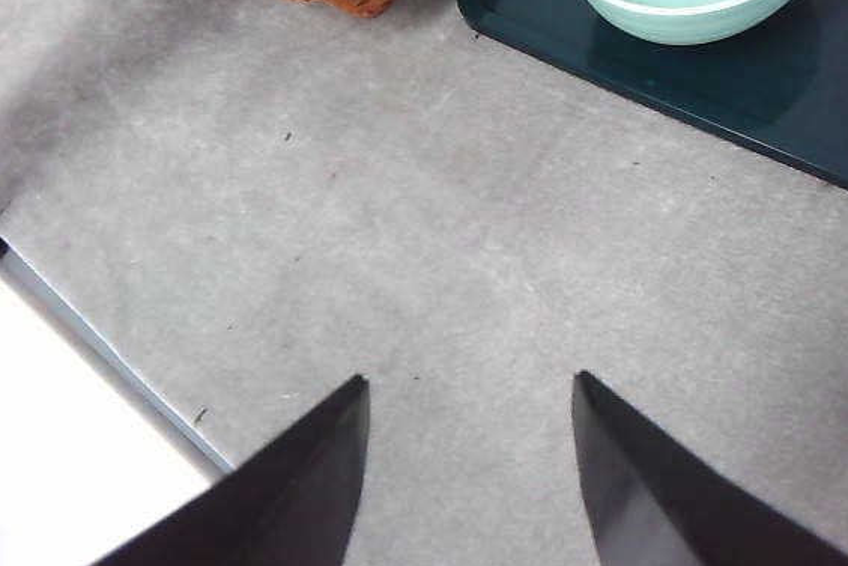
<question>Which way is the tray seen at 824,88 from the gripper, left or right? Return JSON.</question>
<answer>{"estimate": "right"}</answer>
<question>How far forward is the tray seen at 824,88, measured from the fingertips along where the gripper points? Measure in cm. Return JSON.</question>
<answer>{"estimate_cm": 19.9}</answer>
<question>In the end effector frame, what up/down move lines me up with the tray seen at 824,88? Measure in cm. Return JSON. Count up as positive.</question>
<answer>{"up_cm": 2.3}</answer>
